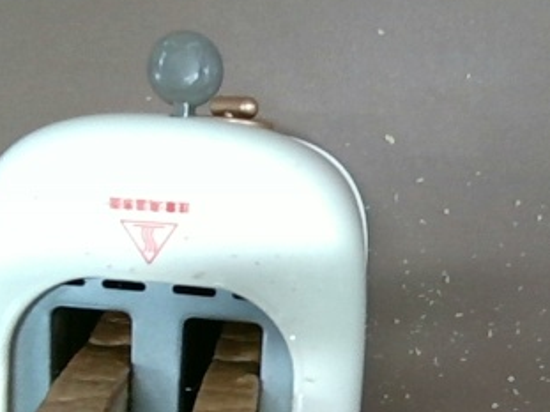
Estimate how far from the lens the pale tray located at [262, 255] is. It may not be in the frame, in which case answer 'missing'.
missing
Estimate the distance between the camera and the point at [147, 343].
219mm
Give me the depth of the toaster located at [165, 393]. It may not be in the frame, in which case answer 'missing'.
220mm
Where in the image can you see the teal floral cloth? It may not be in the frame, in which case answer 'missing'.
missing
